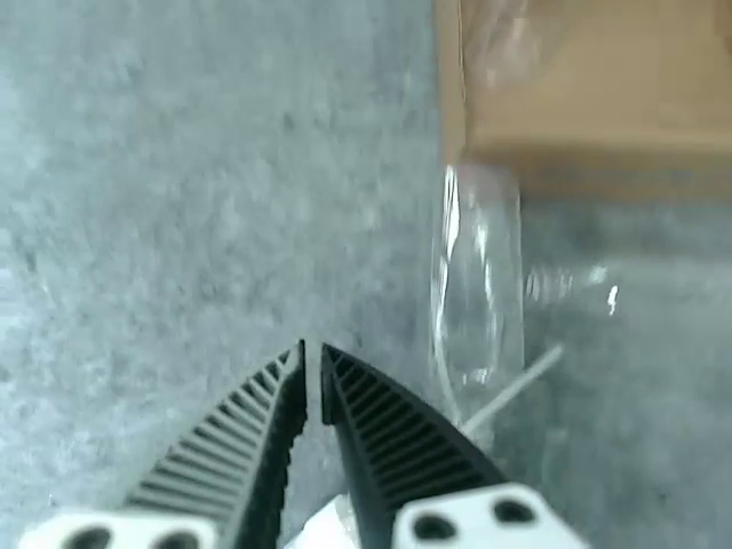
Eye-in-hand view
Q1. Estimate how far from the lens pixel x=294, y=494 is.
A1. 20.3 cm

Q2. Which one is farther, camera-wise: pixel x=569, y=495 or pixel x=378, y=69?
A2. pixel x=378, y=69

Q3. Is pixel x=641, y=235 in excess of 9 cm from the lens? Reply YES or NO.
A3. YES

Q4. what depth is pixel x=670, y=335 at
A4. 21.7 cm

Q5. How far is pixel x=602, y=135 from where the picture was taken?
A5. 23.3 cm

